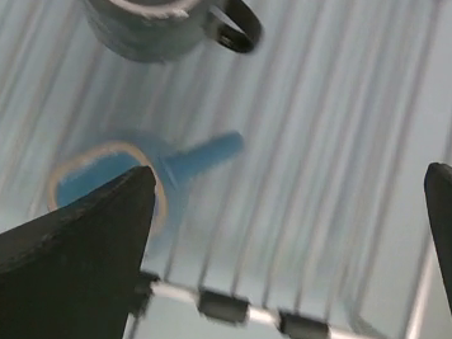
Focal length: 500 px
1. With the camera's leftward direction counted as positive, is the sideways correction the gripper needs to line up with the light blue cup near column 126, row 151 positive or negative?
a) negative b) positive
b) positive
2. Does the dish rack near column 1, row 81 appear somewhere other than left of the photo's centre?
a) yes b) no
b) no
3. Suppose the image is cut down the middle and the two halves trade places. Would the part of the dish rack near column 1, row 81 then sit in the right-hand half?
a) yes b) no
a) yes
